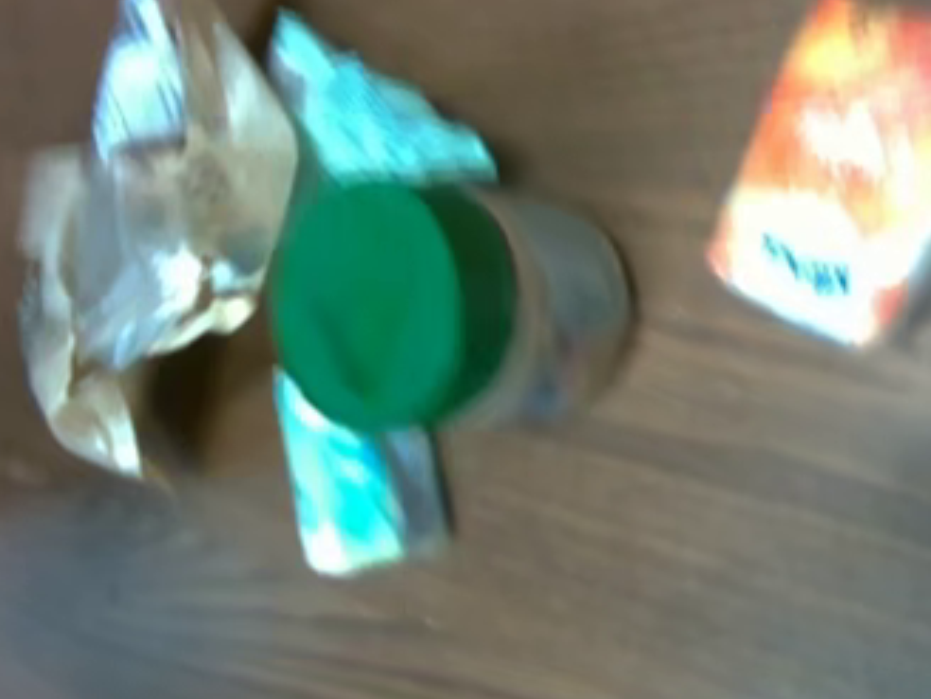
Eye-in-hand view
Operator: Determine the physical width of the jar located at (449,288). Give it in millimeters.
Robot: I'd put it at 59 millimeters.
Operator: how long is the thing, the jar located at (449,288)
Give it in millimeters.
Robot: I'd say 102 millimeters.
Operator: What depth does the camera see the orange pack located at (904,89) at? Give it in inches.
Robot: The camera is 8 inches from the orange pack located at (904,89).
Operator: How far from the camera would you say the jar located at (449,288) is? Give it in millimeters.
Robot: Roughly 217 millimeters from the viewpoint.
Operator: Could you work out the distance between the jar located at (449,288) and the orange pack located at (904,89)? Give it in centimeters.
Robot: 11 centimeters or so.
